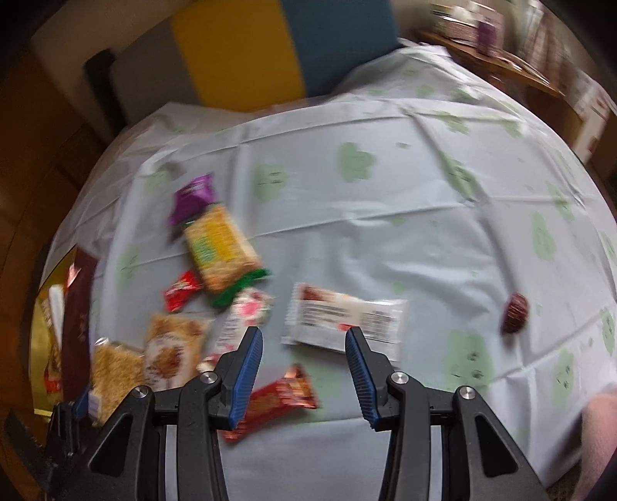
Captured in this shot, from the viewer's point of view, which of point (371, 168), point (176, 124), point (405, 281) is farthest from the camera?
point (176, 124)

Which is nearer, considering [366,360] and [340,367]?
[366,360]

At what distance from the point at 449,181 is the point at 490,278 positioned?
11.2 centimetres

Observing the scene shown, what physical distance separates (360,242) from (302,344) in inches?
3.82

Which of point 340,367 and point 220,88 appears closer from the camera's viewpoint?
point 340,367

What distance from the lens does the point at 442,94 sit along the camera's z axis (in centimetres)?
34.7

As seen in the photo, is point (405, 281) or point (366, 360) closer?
point (366, 360)

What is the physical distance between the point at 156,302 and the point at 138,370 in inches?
3.03

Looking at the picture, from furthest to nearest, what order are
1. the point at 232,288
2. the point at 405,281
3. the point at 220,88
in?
the point at 220,88 → the point at 232,288 → the point at 405,281

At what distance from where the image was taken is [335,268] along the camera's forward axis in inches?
7.60

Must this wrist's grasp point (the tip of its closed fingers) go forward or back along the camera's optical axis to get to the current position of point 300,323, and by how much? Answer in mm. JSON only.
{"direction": "forward", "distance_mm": 43}

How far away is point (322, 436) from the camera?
13.8 cm

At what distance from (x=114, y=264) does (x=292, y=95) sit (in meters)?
0.76

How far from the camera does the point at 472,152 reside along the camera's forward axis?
21.2 cm

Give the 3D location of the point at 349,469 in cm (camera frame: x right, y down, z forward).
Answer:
(3.3, 14.3, 12.2)

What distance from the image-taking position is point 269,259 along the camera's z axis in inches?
8.23

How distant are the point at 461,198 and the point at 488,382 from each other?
0.17 m

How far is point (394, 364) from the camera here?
0.493ft

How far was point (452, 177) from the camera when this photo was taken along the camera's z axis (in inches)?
8.05

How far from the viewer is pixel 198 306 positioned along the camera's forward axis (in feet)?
0.67

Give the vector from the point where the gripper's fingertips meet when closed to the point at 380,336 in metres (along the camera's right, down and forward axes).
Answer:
(0.053, 0.010, 0.024)

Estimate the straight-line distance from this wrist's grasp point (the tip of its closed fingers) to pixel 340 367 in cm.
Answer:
5.2

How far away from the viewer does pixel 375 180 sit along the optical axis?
0.22 meters

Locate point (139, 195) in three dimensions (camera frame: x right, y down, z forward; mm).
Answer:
(-256, -116, 292)

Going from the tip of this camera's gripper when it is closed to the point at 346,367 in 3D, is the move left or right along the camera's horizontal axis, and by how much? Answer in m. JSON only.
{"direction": "right", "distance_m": 0.030}

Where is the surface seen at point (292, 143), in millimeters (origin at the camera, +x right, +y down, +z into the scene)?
(-14, -160, 271)

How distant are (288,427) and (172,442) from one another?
0.12 metres
